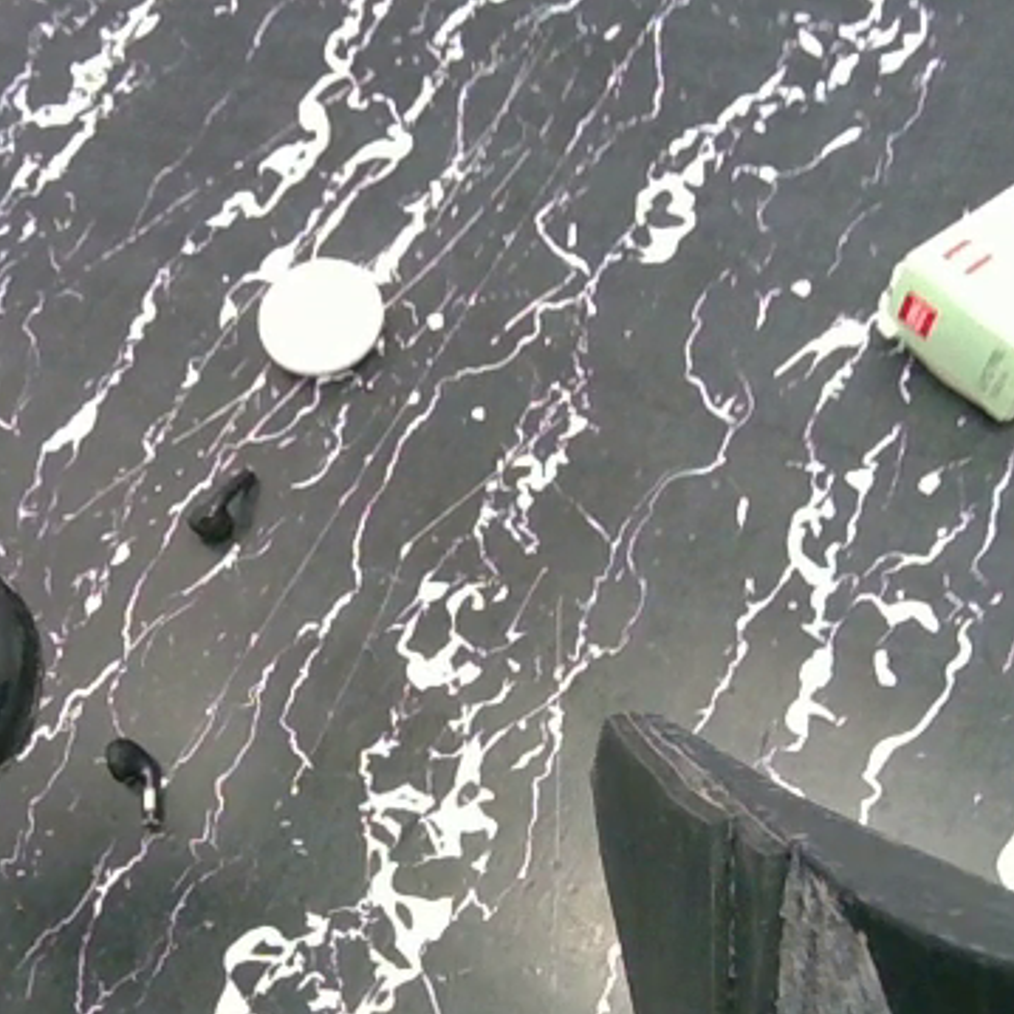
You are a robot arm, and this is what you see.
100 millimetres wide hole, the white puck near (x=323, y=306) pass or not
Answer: yes
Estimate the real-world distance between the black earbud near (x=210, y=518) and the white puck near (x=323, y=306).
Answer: 98 millimetres
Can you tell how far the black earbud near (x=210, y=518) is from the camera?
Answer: 416 millimetres
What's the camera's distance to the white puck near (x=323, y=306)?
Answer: 440 millimetres
